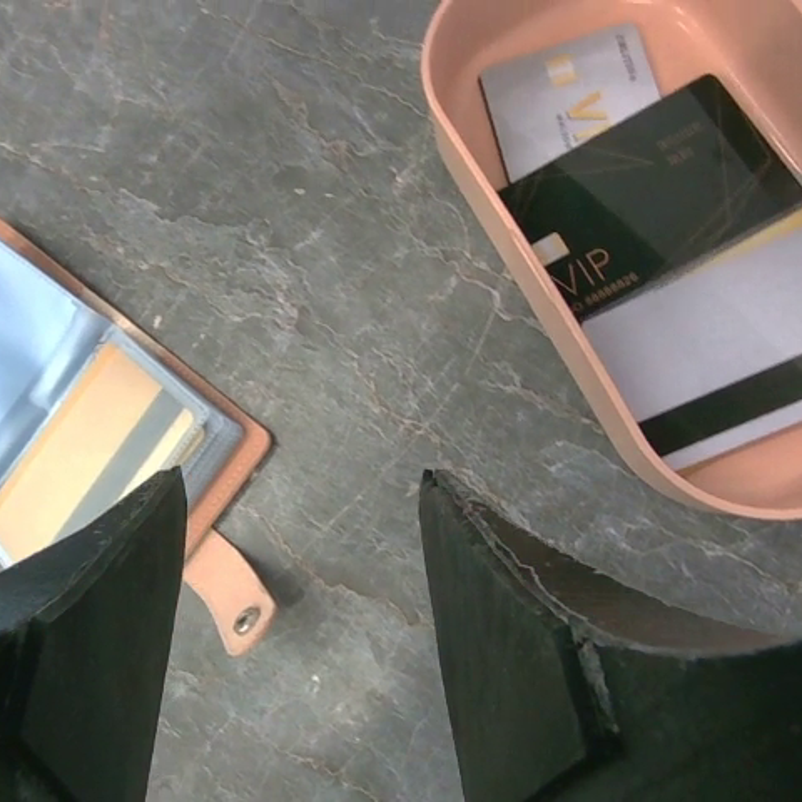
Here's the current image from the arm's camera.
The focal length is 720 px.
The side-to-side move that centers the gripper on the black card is twelve centimetres to the right.
